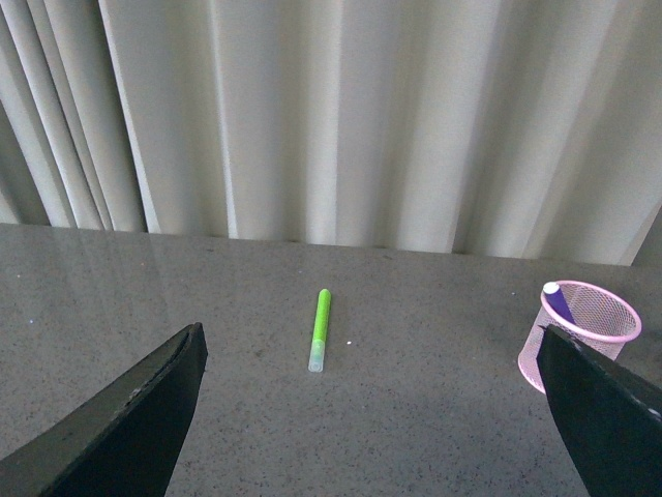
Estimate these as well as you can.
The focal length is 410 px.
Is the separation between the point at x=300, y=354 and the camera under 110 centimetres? Yes
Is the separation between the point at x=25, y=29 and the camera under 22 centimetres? No
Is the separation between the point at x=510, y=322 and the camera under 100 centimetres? Yes
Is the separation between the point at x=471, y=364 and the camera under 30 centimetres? No
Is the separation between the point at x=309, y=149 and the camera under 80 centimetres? Yes
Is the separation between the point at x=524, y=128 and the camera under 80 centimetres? Yes
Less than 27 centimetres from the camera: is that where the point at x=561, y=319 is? No
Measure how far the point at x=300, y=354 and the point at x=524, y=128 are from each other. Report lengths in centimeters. Close to 44.4 centimetres.
